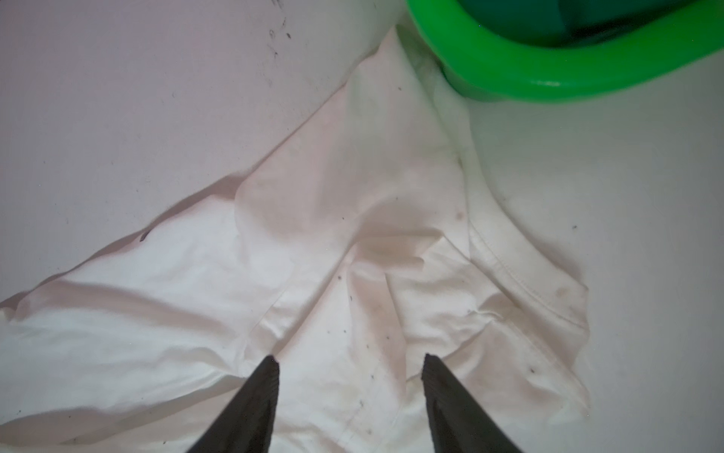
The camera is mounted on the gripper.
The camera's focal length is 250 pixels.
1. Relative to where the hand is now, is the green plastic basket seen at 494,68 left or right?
Right.
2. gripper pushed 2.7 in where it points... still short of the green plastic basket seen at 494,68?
Nope.
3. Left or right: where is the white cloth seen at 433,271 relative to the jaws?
Right.
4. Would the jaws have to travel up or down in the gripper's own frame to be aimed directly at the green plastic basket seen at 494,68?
Up.
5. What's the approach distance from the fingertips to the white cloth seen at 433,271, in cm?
8.9 cm.
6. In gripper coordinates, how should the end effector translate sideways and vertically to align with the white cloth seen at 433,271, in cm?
Right by 6.4 cm, then down by 2.4 cm.
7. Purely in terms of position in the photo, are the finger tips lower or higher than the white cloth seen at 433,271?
Lower.
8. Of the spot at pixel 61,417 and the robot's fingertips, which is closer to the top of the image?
The robot's fingertips.
